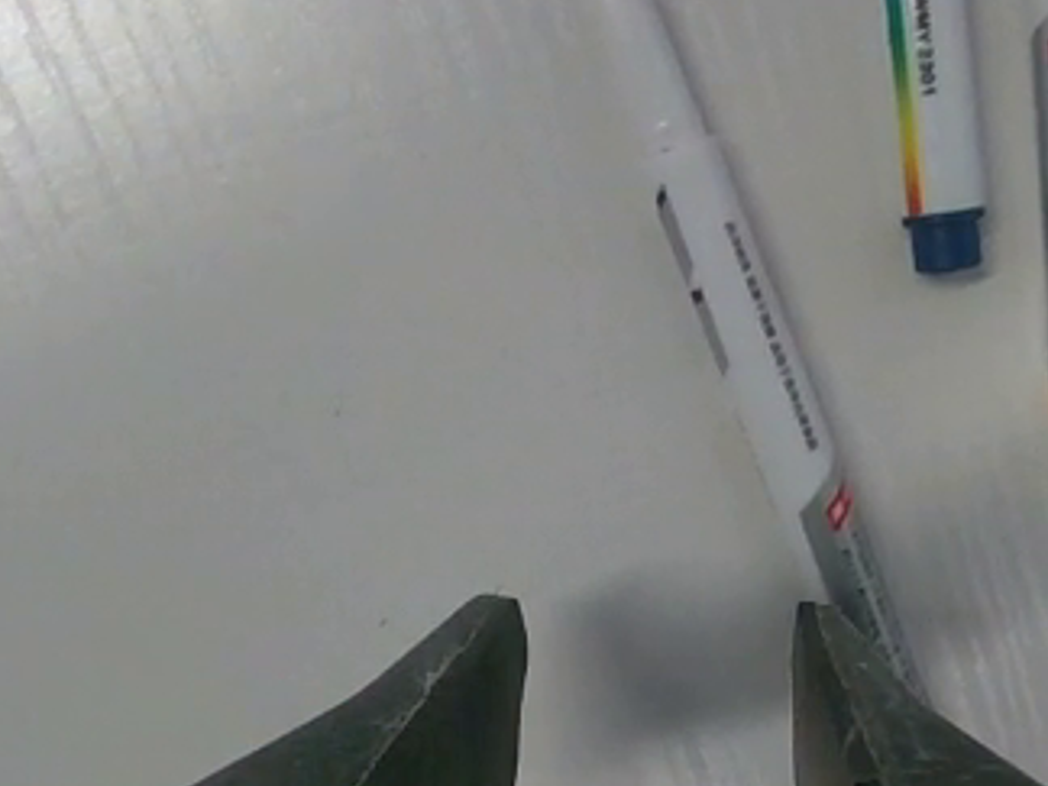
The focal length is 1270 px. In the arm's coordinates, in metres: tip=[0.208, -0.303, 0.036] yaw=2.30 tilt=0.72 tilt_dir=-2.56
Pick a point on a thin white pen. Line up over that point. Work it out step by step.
Thin white pen: pixel (700, 211)
Spot straight below the gripper: (698, 592)
Error right in the picture ≈ 0.001 m
Error up in the picture ≈ 0.050 m
Picture right, in the arm's axes = (cos(yaw), sin(yaw)) = (cos(2.30), sin(2.30)) = (-0.666, 0.746)
Picture up, in the arm's axes = (-sin(yaw), cos(yaw)) = (-0.746, -0.666)
Move = error right · picture right + error up · picture up = 0.001 · (-0.666, 0.746) + 0.050 · (-0.746, -0.666) = (-0.038, -0.033) m
Goal = tip + move = (0.208, -0.303) + (-0.038, -0.033) = (0.170, -0.336) m
Distance to move = √((-0.038)² + (-0.033)²) = 0.050 m
Lined up before moving (within 0.02 m)? 0.050 ≥ 0.02, so no
